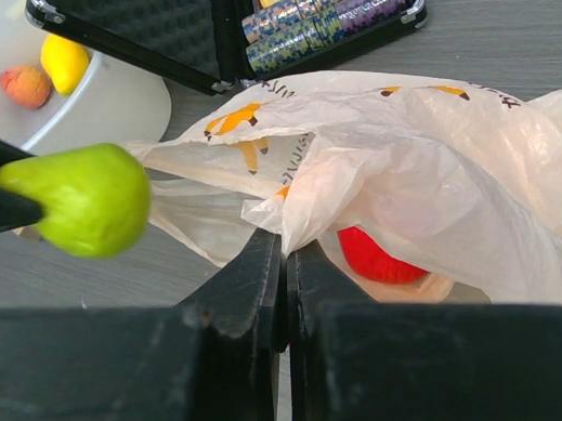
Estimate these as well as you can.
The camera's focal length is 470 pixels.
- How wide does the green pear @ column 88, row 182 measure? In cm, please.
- Approximately 7.3cm.
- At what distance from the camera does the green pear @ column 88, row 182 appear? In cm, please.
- That's 27.3cm.
